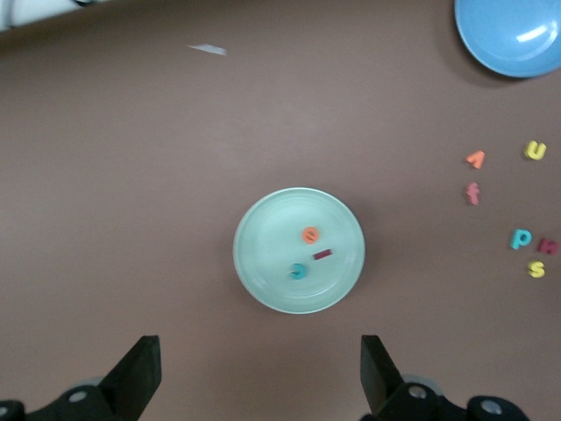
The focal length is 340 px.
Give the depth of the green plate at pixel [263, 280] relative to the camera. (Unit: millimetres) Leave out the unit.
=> 539
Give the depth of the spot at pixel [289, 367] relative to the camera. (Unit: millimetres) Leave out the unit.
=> 571
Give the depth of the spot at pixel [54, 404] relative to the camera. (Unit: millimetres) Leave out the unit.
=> 100
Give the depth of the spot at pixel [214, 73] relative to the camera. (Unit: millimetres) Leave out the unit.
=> 510
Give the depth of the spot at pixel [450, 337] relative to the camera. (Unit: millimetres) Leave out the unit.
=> 558
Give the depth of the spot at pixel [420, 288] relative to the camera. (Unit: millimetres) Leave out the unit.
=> 549
